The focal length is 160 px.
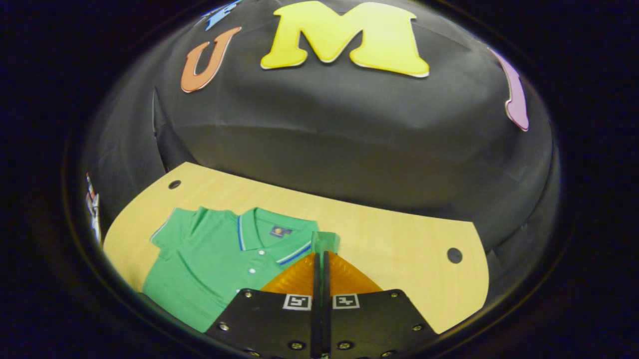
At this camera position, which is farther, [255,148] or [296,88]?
[255,148]

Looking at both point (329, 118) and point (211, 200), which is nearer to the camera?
point (329, 118)

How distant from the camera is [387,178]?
1.099 ft

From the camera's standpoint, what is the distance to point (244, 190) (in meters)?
0.41

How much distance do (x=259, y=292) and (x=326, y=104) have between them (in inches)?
12.77

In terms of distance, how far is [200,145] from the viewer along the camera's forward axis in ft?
1.41

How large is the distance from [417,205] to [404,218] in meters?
0.05

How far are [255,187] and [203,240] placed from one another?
0.22 meters

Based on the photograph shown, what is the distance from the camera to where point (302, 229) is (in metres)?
0.30

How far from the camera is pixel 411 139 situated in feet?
0.87

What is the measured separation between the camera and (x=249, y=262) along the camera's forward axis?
223 millimetres

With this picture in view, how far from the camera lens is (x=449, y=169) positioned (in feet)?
0.89

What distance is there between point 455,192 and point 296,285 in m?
0.42

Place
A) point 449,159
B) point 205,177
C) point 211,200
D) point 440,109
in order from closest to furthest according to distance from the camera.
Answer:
point 440,109 → point 449,159 → point 211,200 → point 205,177

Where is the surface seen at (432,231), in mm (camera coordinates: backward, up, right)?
(-309, -136, 279)

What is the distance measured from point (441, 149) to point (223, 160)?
0.59 m

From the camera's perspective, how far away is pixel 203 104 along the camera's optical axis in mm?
332

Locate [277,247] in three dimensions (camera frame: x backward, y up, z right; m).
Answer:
(-0.257, -0.129, -0.077)

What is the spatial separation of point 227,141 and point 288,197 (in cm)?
25.8

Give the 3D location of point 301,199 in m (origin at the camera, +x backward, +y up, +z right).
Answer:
(-0.393, -0.045, -0.047)

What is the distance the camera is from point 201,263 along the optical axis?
19.4 cm

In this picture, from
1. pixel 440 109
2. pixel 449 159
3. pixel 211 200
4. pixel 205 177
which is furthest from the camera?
pixel 205 177

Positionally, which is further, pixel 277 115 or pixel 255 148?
pixel 255 148
